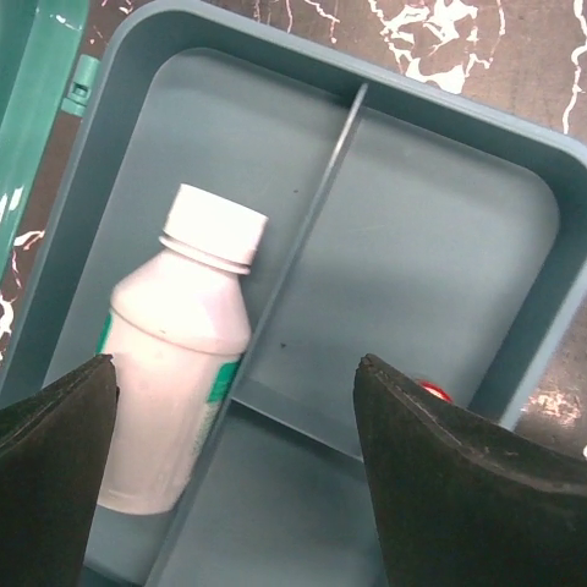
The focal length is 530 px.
If someone accidentally deleted half the image and the white bottle at 176,330 vanished, which half went, right or left?
left
If this image were a map with north pointing down, which of the lid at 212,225 or the white bottle at 176,330 would lie further north?
the white bottle
For the longest reach from an image edge to the white bottle at 176,330, should the arm enter from the right or left edge?
right
